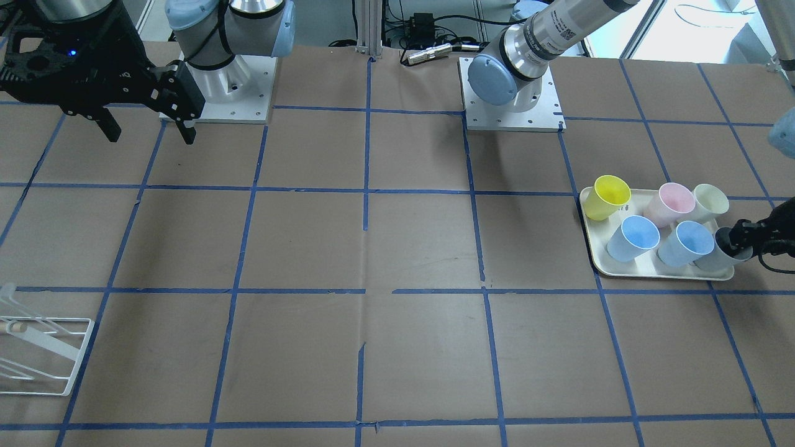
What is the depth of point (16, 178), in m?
0.942
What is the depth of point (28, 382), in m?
0.735
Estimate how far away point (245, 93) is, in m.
1.081
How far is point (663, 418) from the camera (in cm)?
76.2
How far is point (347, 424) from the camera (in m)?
0.732
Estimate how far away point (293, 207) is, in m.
0.940
